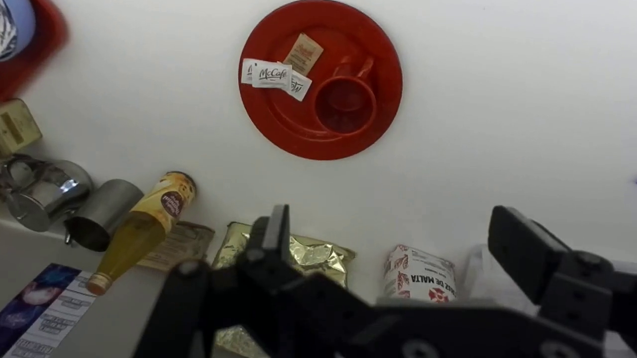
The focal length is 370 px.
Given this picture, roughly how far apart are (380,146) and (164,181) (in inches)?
16.69

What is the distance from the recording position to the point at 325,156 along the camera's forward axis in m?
0.65

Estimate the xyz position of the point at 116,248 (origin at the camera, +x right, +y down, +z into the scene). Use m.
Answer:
(-0.339, 0.118, 0.615)

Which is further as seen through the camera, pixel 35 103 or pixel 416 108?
pixel 35 103

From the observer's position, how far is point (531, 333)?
0.249ft

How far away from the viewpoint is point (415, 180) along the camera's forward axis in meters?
0.66

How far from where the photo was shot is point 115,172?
775 mm

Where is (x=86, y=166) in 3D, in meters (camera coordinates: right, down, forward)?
(-0.496, -0.027, 0.782)

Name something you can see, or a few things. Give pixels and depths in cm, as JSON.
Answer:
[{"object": "cup", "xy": [345, 106], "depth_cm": 59.6}, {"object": "plate", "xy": [321, 146], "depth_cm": 64.1}]

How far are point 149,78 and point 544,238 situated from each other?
66.5 centimetres

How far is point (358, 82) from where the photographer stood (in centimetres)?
49.6

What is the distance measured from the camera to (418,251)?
73.0 centimetres

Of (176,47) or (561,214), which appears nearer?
(176,47)

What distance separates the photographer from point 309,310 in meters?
0.09

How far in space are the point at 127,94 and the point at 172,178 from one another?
174mm

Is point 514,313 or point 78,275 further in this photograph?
point 78,275

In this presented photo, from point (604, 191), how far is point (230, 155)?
65.1 centimetres

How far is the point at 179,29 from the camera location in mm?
582
